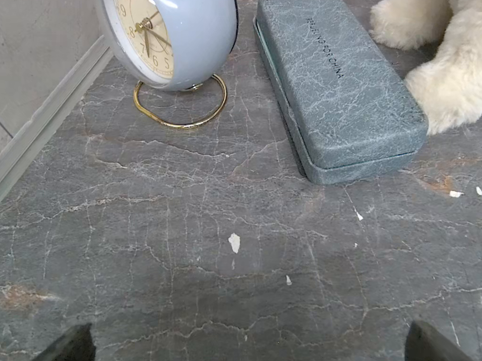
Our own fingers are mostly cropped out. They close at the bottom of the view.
Tell me how far the end effector's fingertips are from the blue-grey case at 354,118. In millimetres, please.
About 127 mm
